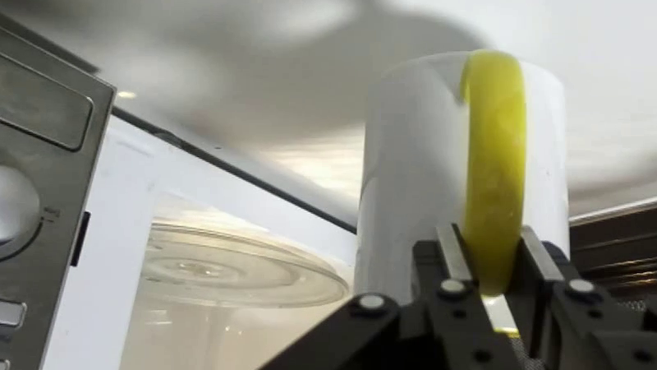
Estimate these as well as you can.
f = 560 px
**Question:** What depth does the camera see the mug near (443,161) at? (in millimetres) Number only.
**Answer:** 172

**Question:** What's the camera depth reading for the point at (548,293)? (in millimetres) Number only.
**Answer:** 130

**Question:** What's the distance from my viewpoint to the point at (604,366)? (in millimetres) Number only.
**Answer:** 93

**Question:** At what distance from the camera does the point at (414,155) appear? (in millimetres) Number only.
**Answer:** 178

**Question:** How far is the mug near (443,161) away from the point at (604,366)? (in millimetres) Number only.
**Answer:** 88

**Question:** Need to know if the point at (217,280) is further from the camera than the point at (188,249). Write 1 for yes and 0 for no.
**Answer:** 1

